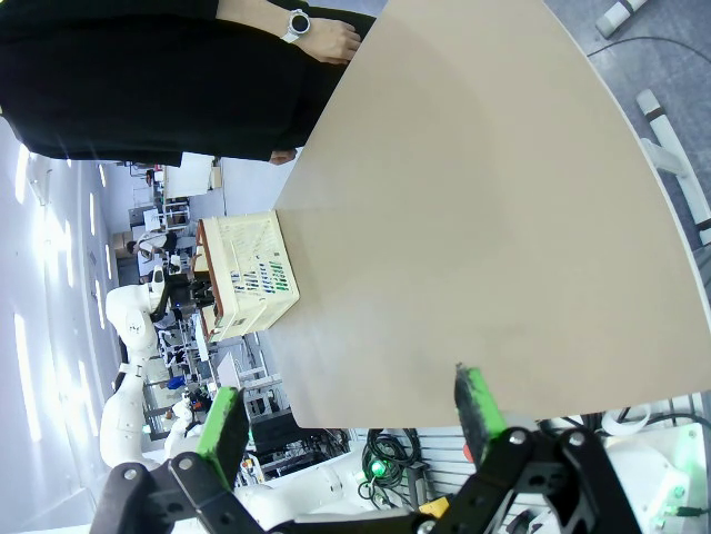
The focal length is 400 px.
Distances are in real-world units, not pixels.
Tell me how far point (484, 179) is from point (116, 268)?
17.973 ft

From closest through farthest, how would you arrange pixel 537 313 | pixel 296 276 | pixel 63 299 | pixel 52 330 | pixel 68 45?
pixel 537 313
pixel 68 45
pixel 296 276
pixel 52 330
pixel 63 299

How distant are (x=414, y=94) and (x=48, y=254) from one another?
4517mm

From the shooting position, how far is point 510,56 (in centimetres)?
36.0

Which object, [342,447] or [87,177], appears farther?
[87,177]

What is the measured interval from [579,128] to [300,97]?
575 mm

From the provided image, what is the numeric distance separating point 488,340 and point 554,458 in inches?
15.62

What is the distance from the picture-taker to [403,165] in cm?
55.6

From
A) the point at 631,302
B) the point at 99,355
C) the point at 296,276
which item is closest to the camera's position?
the point at 631,302

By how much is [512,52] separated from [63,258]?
16.599 ft

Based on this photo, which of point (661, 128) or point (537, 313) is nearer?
point (537, 313)

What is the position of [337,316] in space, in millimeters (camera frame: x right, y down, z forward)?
(-39, 86, 826)

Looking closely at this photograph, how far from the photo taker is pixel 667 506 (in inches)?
12.50

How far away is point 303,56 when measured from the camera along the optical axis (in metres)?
0.687

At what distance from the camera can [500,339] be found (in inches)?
17.70

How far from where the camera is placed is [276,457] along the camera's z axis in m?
3.196

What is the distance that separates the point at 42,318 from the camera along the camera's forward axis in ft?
10.156

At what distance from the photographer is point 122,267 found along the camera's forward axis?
4.785 m

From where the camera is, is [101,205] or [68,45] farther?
[101,205]

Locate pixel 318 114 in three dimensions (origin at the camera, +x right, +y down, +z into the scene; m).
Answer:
(-0.079, -0.333, 0.786)

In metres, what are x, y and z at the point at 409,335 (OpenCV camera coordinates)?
(0.082, 0.093, 0.610)

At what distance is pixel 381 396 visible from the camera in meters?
0.713

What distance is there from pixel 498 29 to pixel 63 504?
157.52 inches
